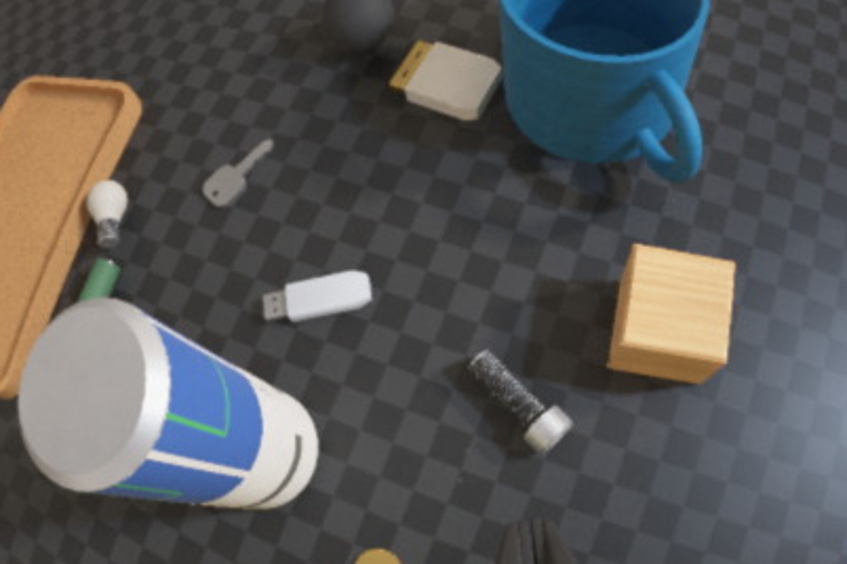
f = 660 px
What is the two-direction offset between the gripper axis and the can at x=156, y=415? No need to be exact.
Move the gripper 4 inches to the left and 1 inch up.
What is the two-direction offset between the gripper axis and the mug at x=605, y=13? No need to be exact.
Move the gripper 2 inches to the right and 6 inches up.
What is the two-direction offset between the gripper axis and the USB stick at x=319, y=297? No need to be exact.
Move the gripper 3 inches to the left and 1 inch up.
What is the two-direction offset between the gripper axis and the plug at x=447, y=78? No need to be exact.
Move the gripper 1 inch to the left and 5 inches up.
